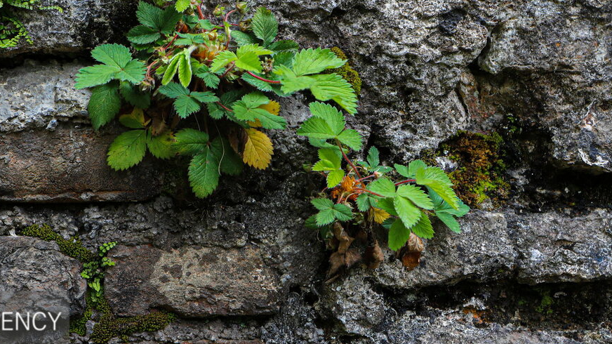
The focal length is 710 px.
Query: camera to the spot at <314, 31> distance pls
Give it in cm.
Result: 52.6 cm.
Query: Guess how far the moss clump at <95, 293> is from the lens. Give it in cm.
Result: 52.0 cm.
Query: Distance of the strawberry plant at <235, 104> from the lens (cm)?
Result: 46.8 cm.
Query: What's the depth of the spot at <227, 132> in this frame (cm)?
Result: 50.1 cm.
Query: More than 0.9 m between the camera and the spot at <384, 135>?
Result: No.
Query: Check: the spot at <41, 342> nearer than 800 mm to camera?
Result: Yes.
